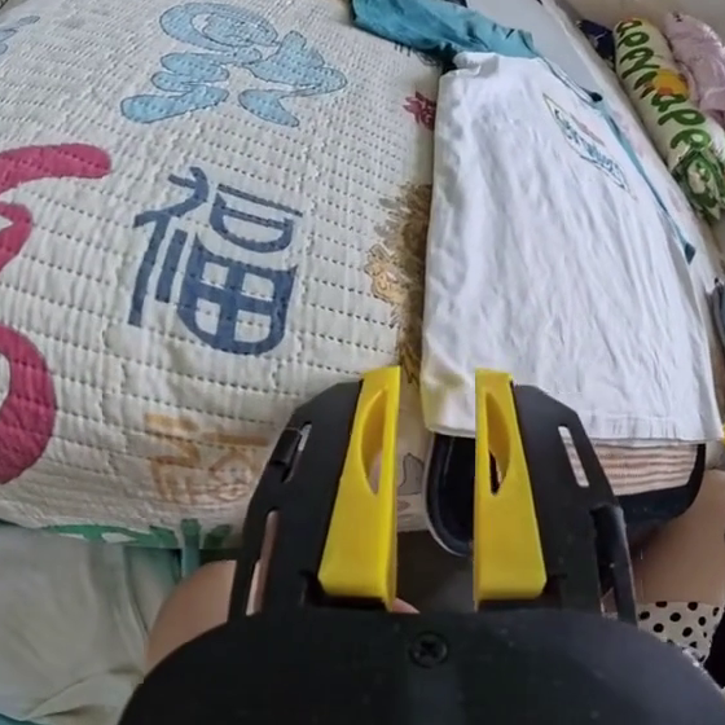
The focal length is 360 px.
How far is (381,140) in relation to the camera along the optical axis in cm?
33.7

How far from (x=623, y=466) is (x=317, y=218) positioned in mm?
446

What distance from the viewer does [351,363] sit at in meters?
0.25

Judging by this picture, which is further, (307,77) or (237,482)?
(307,77)

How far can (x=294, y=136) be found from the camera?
11.39 inches

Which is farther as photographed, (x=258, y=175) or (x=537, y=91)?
(x=537, y=91)

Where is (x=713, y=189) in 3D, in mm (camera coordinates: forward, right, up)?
(1218, 1856, 985)

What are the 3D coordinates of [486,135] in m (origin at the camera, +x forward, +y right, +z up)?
(0.393, 0.146, 0.293)

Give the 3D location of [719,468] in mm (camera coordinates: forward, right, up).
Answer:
(599, 887, -278)

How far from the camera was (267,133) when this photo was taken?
10.94 inches

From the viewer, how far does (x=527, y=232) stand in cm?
36.8

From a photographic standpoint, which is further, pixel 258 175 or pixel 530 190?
pixel 530 190

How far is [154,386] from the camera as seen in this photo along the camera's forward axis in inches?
7.96

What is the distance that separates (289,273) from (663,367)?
0.58m

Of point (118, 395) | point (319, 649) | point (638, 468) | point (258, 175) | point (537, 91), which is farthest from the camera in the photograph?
point (537, 91)

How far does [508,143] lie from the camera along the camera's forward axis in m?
0.41

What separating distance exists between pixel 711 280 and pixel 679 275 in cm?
72.3

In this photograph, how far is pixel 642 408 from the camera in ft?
1.29

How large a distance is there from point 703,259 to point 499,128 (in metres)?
1.31

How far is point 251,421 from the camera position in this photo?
0.23 metres

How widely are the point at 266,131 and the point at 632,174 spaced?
868mm

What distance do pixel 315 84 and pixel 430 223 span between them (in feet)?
0.68

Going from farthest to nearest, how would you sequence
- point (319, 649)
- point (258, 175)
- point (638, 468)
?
point (638, 468) > point (258, 175) > point (319, 649)
